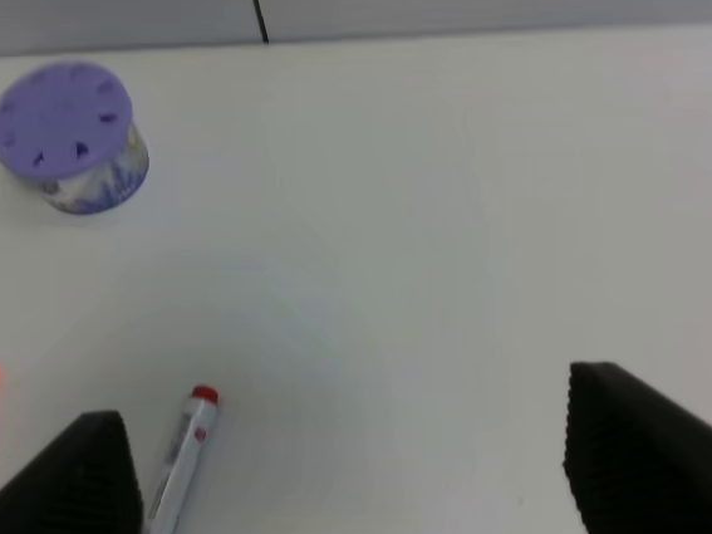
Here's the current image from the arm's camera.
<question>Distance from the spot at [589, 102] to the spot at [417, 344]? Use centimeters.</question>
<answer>I get 18.5 centimeters.</answer>
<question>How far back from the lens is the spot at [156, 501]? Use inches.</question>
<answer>Close to 13.8 inches.</answer>
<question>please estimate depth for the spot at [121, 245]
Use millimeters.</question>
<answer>Looks like 429 millimeters.</answer>
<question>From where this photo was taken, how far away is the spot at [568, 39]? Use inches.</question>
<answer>I'd say 18.9 inches.</answer>
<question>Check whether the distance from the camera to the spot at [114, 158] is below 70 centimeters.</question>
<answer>yes</answer>
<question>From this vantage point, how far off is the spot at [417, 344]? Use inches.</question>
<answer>Roughly 15.3 inches from the viewpoint.</answer>
